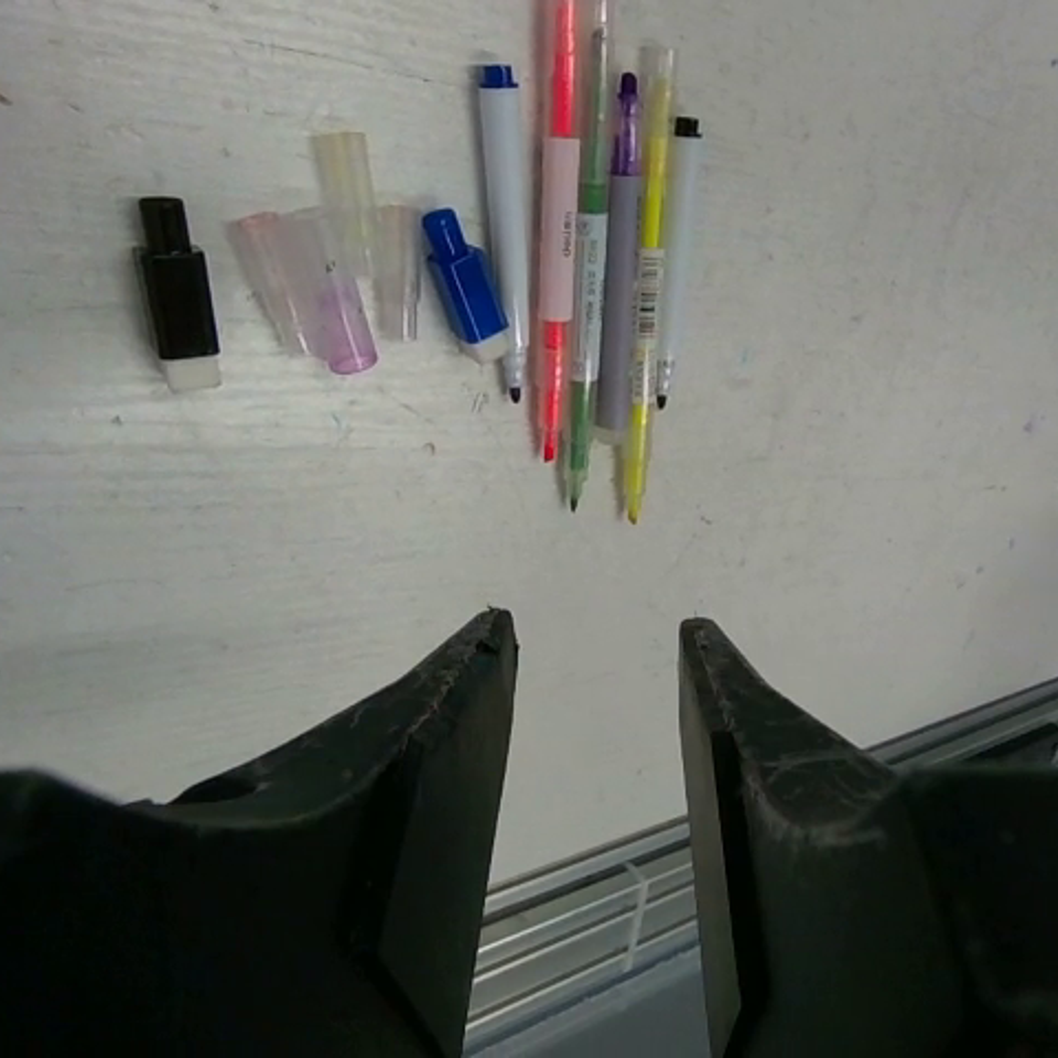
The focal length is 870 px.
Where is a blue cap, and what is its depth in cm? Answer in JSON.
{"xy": [457, 265], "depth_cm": 21.9}
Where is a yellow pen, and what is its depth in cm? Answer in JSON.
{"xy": [657, 60], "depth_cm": 23.7}
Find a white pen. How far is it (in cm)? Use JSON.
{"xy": [501, 122], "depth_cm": 21.4}
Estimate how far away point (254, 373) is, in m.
0.214
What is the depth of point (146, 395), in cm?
20.2
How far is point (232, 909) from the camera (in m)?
0.052
